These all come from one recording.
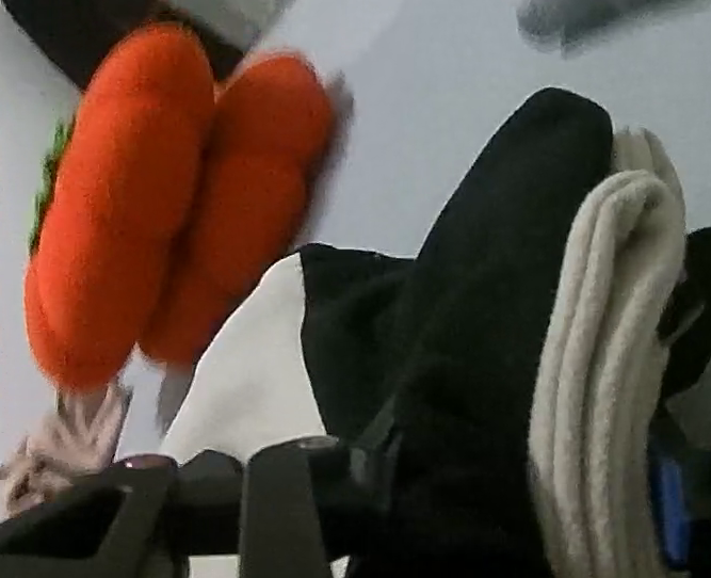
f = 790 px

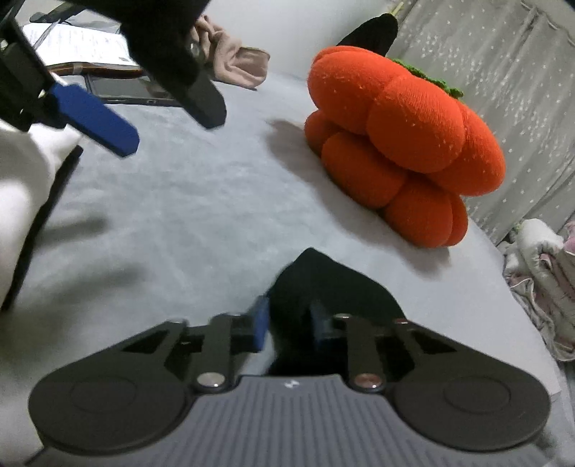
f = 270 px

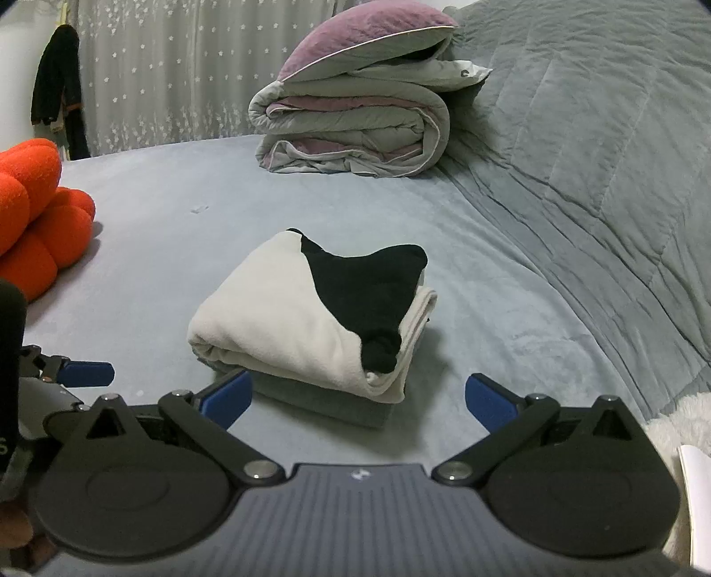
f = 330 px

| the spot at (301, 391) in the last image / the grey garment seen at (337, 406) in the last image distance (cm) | 3 |
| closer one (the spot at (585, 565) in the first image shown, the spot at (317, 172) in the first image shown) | spot at (585, 565) in the first image shown |
